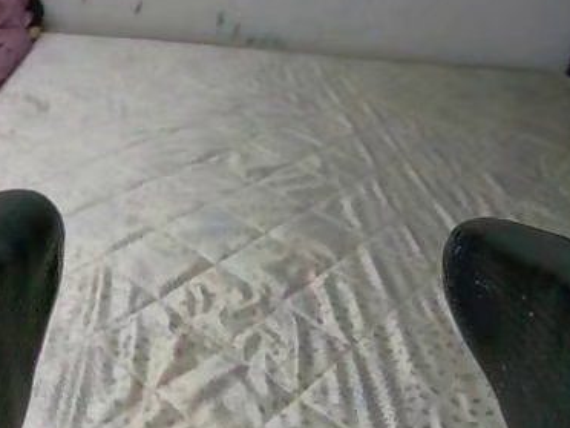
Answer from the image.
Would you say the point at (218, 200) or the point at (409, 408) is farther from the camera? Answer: point at (218, 200)
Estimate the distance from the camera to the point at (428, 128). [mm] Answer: 1161
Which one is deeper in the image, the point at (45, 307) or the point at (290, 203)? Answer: point at (290, 203)
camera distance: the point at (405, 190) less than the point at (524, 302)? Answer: No
